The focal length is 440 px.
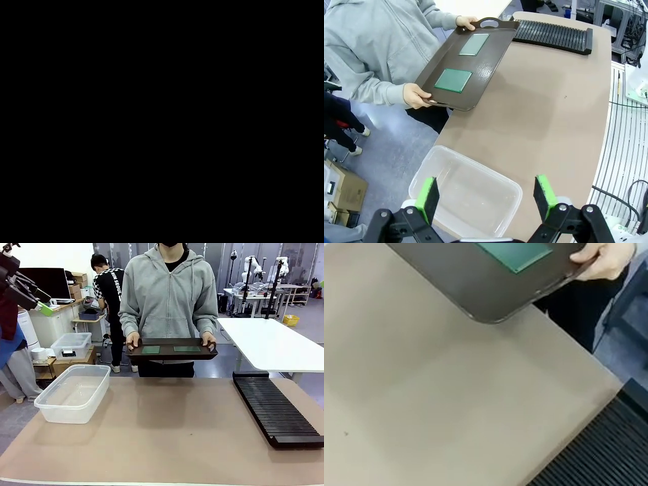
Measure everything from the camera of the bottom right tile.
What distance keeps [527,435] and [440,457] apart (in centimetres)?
14.4

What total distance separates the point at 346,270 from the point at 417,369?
283 millimetres

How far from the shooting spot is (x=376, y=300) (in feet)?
2.696

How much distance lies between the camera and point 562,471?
25.79 inches

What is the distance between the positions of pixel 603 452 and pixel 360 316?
1.643ft

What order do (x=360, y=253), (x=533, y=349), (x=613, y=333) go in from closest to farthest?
(x=533, y=349)
(x=360, y=253)
(x=613, y=333)

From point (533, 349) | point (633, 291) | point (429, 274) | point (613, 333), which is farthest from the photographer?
point (613, 333)

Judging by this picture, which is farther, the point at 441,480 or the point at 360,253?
the point at 360,253

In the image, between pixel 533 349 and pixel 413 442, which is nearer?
pixel 413 442

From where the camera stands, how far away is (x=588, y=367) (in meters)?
0.763

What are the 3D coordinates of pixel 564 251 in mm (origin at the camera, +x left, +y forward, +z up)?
(-117, 637, 169)

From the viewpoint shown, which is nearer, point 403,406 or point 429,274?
point 429,274

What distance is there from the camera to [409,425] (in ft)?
2.312

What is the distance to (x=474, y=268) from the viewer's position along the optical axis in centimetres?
60.1

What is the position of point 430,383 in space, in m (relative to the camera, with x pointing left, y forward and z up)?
(0.094, 0.742, -0.033)

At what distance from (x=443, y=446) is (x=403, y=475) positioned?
0.078 meters

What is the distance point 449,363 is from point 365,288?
0.241 m

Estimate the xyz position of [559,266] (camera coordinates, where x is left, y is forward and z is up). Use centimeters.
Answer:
(-10.5, 61.7, 14.2)

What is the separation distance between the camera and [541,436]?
27.56 inches

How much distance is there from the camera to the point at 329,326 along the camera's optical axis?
2.601ft

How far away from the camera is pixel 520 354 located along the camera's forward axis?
0.771 metres

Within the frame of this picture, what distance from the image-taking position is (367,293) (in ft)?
2.721

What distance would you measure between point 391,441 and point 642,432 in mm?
411
